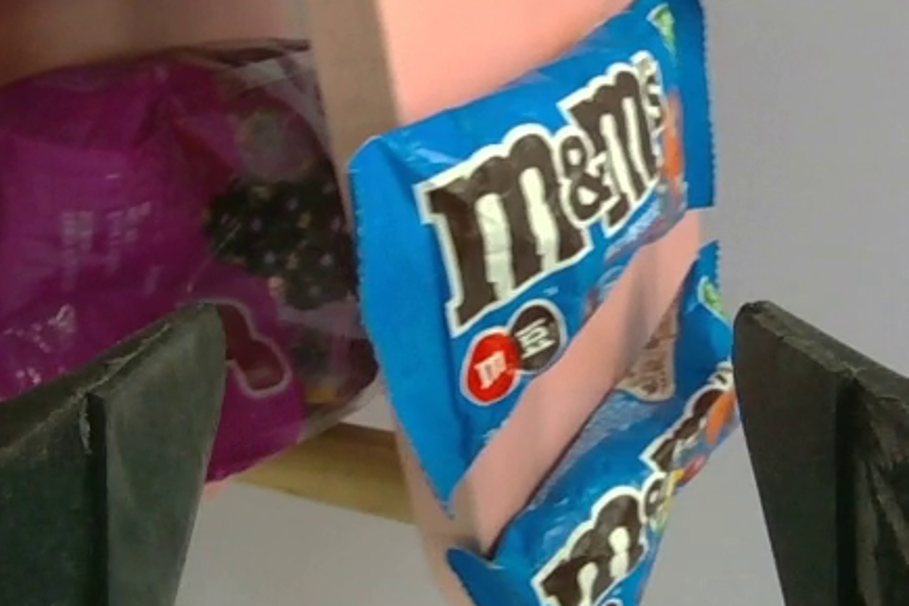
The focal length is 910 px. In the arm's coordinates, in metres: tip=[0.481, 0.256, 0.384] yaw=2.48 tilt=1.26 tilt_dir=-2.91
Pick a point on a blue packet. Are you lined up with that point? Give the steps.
Blue packet: pixel (513, 191)
Spot straight below the gripper: (475, 318)
Offset right in the picture ≈ 0.008 m
Offset up in the picture ≈ 0.020 m
Picture right, in the arm's axes = (cos(yaw), sin(yaw)) = (cos(2.48), sin(2.48)) = (-0.789, 0.614)
Picture up, in the arm's axes = (-sin(yaw), cos(yaw)) = (-0.614, -0.789)
Move = offset right * picture right + offset up * picture up = 0.008 * (-0.789, 0.614) + 0.020 * (-0.614, -0.789) = (-0.019, -0.011) m
New position = tip + move = (0.481, 0.256) + (-0.019, -0.011) = (0.462, 0.245) m
Distance to move = sqrt((-0.019)^2 + (-0.011)^2) = 0.022 m
Lined up (within 0.02 m)? 0.022 >= 0.02, so no
